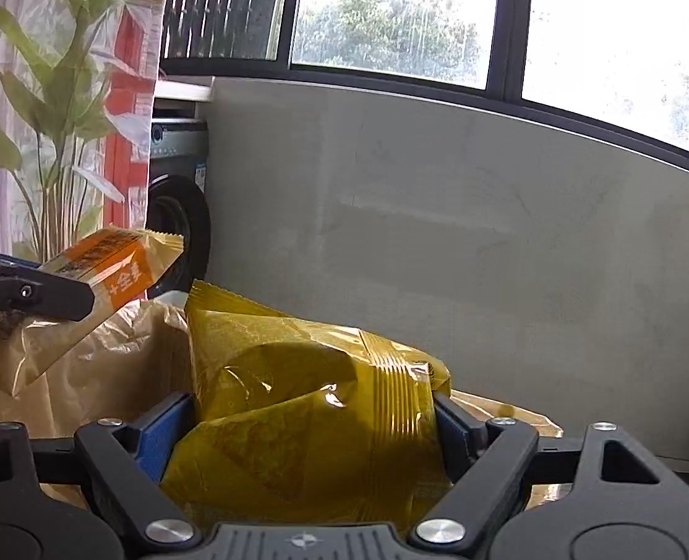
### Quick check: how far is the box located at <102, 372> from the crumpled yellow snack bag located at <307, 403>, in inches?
8.0

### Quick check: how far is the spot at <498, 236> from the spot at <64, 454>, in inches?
53.4

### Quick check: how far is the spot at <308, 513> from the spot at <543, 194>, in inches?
52.2

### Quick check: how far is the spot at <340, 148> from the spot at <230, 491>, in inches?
52.2

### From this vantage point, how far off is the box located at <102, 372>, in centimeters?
25.6

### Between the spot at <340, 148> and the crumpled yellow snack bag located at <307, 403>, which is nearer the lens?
crumpled yellow snack bag located at <307, 403>

